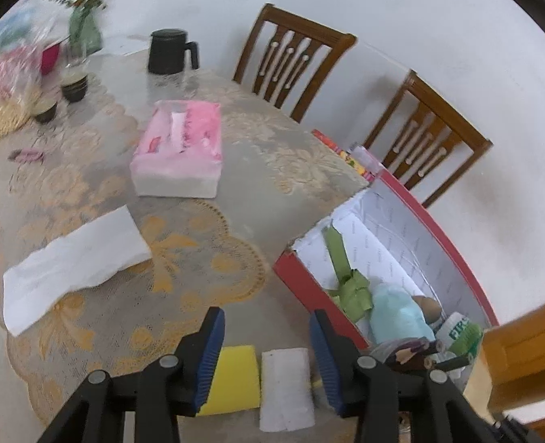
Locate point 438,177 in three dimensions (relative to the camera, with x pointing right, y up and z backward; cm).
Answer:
(67.3, 19.9, -84.0)

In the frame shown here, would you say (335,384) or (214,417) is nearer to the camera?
(335,384)

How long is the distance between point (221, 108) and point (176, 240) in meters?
0.29

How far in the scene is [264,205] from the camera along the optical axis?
0.32 metres

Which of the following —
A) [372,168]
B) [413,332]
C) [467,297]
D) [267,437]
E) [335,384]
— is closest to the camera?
[335,384]

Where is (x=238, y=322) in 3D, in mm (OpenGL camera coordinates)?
(-32, -95, -220)

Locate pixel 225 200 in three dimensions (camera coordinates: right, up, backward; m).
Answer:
(-0.057, 0.026, -0.300)

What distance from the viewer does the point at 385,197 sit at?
0.993 ft

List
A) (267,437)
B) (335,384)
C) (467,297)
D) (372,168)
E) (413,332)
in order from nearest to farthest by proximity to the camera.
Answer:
(335,384) → (267,437) → (413,332) → (467,297) → (372,168)

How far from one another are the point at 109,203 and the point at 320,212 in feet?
0.90

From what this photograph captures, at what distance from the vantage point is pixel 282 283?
25.8 centimetres

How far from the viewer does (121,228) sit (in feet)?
0.76

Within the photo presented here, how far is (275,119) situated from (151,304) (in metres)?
0.39

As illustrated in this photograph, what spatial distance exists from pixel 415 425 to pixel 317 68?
0.95 metres

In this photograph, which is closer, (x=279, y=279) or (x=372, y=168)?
(x=279, y=279)

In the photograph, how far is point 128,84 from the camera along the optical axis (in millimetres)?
413

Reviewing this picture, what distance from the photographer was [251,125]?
1.363ft

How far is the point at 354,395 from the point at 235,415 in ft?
0.55

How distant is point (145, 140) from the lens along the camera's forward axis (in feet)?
0.80

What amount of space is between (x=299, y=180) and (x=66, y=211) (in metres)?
0.32

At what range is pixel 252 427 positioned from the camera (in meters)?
0.16

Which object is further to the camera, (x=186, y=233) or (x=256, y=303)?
(x=186, y=233)

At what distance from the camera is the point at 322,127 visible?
1.17 m
